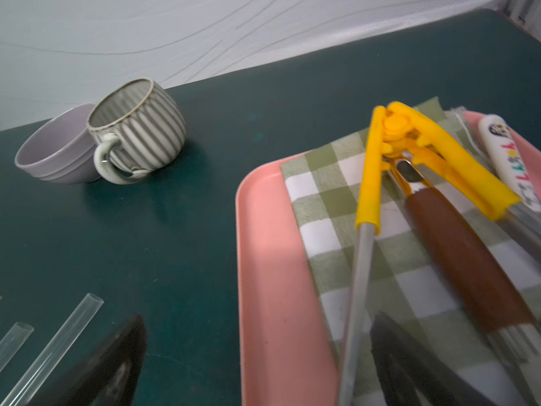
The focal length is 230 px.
Operator: How far to go forward till I'm level with the test tube seen at (54, 351)?
Robot: 5.6 cm
Operator: Q: how far are the fingertips from the pink tray seen at (288, 373)?
Robot: 6.9 cm
Operator: What direction, left or right, puts the gripper in line with the test tube seen at (54, 351)?
Robot: Left
